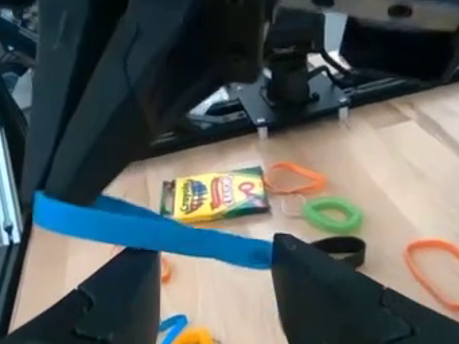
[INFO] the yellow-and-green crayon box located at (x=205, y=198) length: 4.4 inches.
